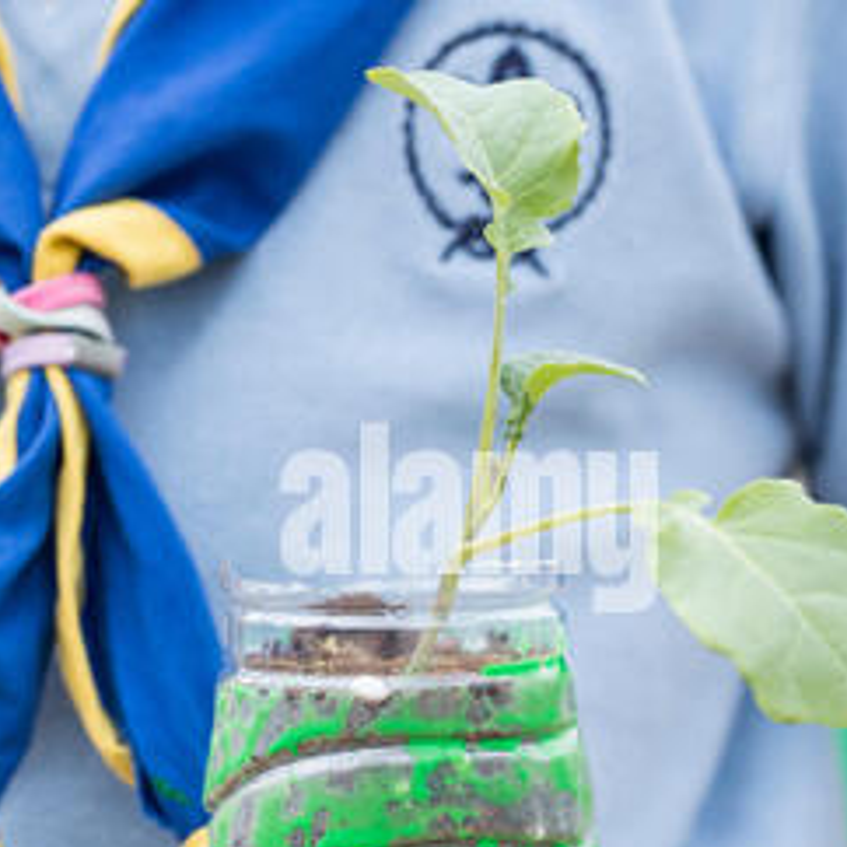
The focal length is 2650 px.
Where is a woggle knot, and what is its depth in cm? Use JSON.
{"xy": [54, 327], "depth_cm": 65.2}
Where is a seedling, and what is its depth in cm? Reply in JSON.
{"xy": [705, 558], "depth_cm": 47.4}
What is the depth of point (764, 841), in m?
0.772
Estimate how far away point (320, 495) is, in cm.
71.8
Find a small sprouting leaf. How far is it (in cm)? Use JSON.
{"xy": [792, 600], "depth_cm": 46.8}
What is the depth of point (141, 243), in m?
0.666
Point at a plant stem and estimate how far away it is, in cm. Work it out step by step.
Pixel: (477, 474)
Edges: (421, 666), (509, 253)
Span in the image = √((509 − 421)² + (666 − 253)²) = 422 px
Actual span ≈ 8.3 cm
Distance from the camera = focal length × actual span ÷ span in the image = 2650 × 8.3 ÷ 422 = 52.1 cm
